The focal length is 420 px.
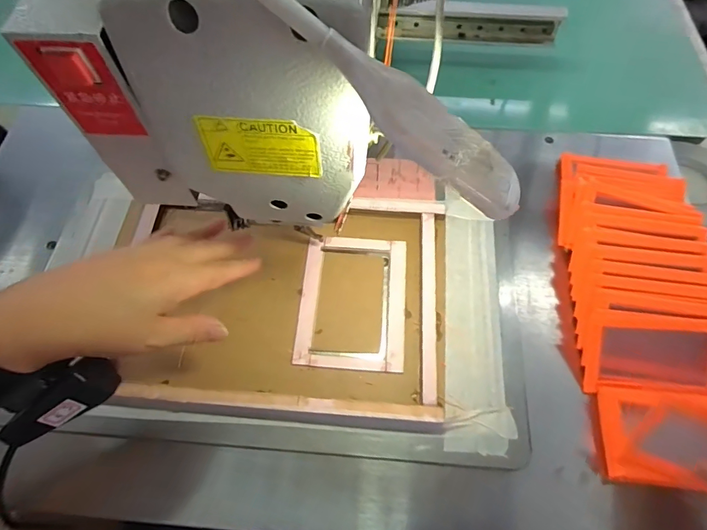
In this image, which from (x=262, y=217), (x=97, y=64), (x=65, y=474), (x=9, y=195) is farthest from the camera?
(x=9, y=195)

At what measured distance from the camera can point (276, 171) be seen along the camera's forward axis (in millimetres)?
234

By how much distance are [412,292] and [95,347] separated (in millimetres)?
244

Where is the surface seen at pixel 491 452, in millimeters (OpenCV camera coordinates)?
(105, 143, 319)

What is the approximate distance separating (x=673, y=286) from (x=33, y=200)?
0.724 meters

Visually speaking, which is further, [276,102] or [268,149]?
[268,149]

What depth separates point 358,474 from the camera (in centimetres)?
31.5

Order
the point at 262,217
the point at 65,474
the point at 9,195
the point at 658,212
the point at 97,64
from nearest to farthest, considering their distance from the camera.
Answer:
the point at 97,64 < the point at 262,217 < the point at 65,474 < the point at 658,212 < the point at 9,195

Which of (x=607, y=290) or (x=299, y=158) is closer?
(x=299, y=158)

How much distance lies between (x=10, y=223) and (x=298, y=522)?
0.529m

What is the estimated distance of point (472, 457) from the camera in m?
0.318

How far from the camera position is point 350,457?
0.320m

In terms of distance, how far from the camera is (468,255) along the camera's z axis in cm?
39.4

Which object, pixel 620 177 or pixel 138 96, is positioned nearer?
pixel 138 96

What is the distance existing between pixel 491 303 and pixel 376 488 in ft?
0.590

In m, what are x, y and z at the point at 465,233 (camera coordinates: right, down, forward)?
(0.108, -0.031, 0.404)

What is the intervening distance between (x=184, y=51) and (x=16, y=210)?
0.513 meters

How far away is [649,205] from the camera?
0.384 meters

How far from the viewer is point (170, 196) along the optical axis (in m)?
0.270

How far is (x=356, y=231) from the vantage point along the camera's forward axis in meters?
0.409

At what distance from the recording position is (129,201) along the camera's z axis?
1.401 ft

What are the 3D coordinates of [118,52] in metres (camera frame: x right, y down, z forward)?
(-0.101, -0.091, 0.180)

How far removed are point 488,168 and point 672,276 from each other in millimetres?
259
